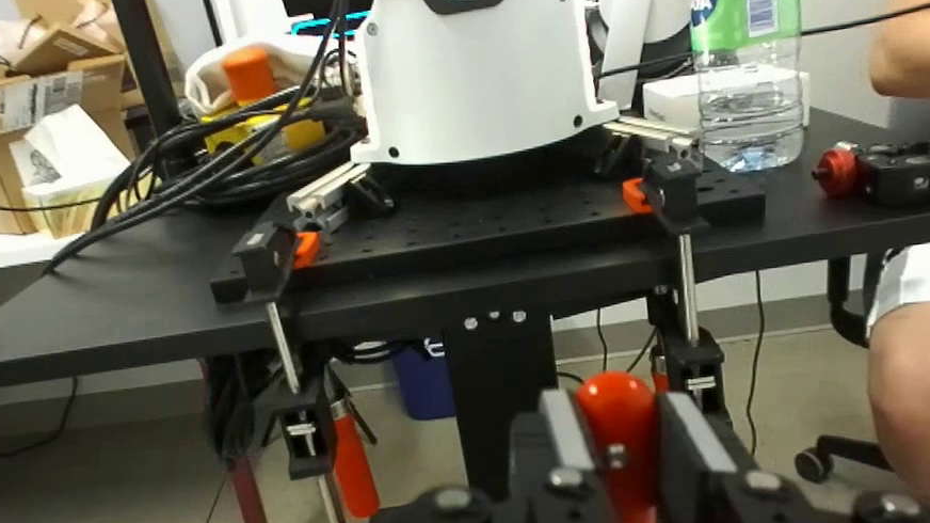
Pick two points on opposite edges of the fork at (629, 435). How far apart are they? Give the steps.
True span ≈ 3.3 cm
Endpoints: (607, 372), (656, 513)
Span in the image = √((656 - 607)² + (513 - 372)²) = 149 px
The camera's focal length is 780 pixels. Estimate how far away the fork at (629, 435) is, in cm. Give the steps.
Depth = focal length · true span / span in the image = 780 · 3.3 / 149 = 17.3 cm
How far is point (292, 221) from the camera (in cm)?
50.5
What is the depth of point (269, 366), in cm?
51.6
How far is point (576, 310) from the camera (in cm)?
43.1
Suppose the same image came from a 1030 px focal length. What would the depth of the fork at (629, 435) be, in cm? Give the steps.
Depth = focal length · true span / span in the image = 1030 · 3.3 / 149 = 22.8 cm
